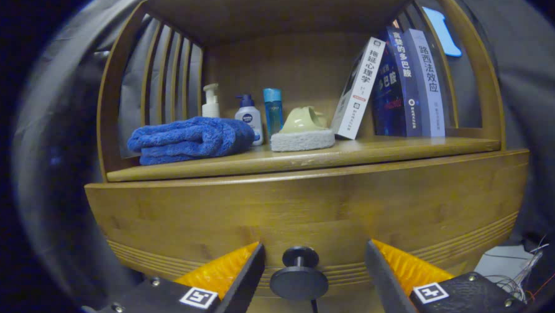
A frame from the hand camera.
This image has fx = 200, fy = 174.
<question>In this image, which is closer: the spot at (x=138, y=160) or the spot at (x=247, y=224)?</question>
<answer>The spot at (x=247, y=224).</answer>
<question>Length of the straight line joining the spot at (x=245, y=101) and the spot at (x=287, y=42) (inches)?</question>
<answer>~9.9 inches.</answer>
<question>Of the spot at (x=422, y=87) and the spot at (x=251, y=33), which is a longer way from the camera?</question>
<answer>The spot at (x=251, y=33).</answer>
<question>Distance of the spot at (x=276, y=37) from the lens (inches)?</question>
<answer>~19.9 inches.</answer>
<question>please estimate depth for the spot at (x=245, y=101)
In inches, please.</question>
<answer>~18.3 inches.</answer>
<question>Need depth of the spot at (x=287, y=42) from the camera. In inches, please.</question>
<answer>~19.9 inches.</answer>
